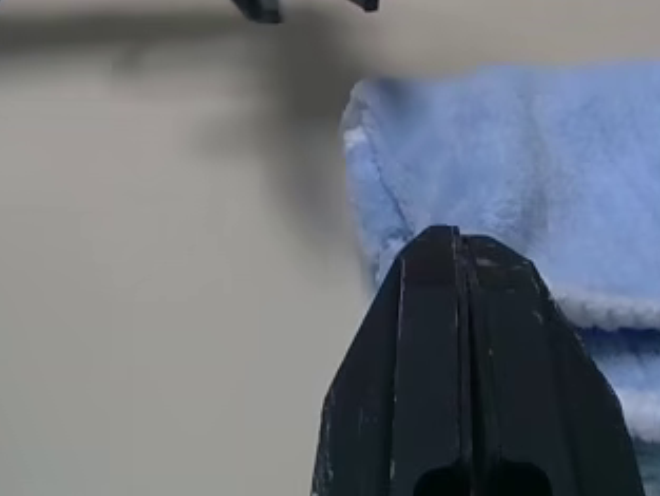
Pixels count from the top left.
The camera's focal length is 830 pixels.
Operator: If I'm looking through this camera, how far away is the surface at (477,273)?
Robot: It's 10.5 cm away.
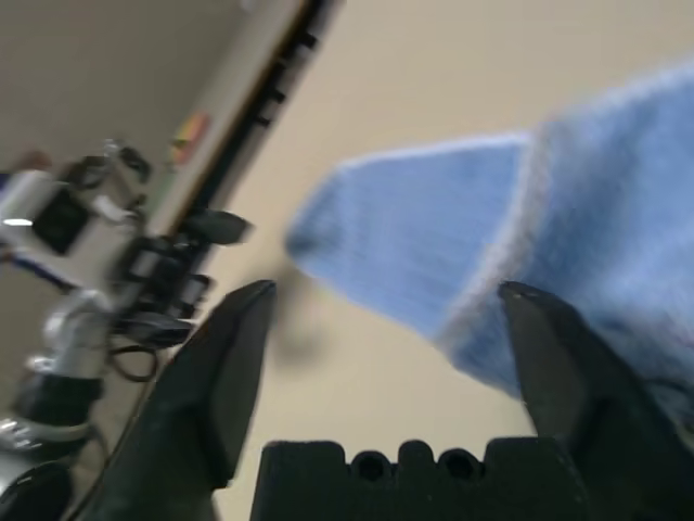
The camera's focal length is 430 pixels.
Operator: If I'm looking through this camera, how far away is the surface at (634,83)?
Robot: It's 19.0 cm away.
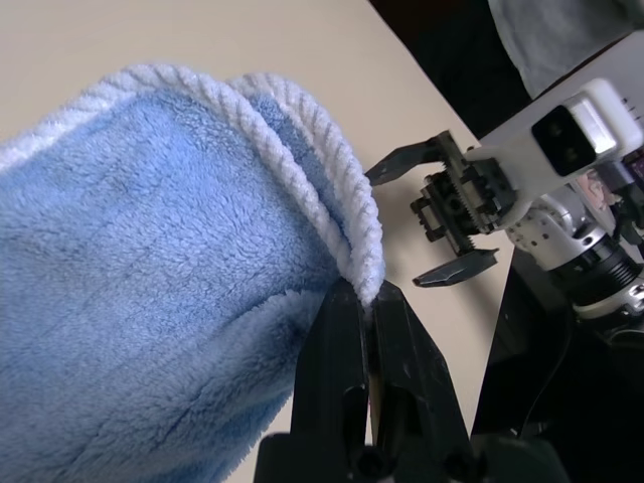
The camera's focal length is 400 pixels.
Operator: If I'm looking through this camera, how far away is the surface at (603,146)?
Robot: It's 18.1 cm away.
